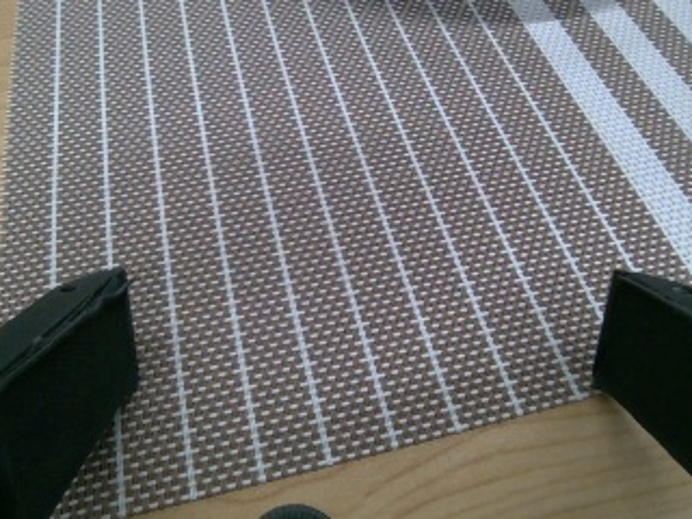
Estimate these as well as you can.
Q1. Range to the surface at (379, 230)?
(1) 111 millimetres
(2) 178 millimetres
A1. 1

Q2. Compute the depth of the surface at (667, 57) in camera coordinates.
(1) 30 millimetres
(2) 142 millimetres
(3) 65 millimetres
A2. 2

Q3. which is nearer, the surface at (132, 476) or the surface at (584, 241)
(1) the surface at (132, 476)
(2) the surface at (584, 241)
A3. 1

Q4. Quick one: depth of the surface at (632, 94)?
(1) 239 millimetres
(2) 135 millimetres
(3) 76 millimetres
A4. 2

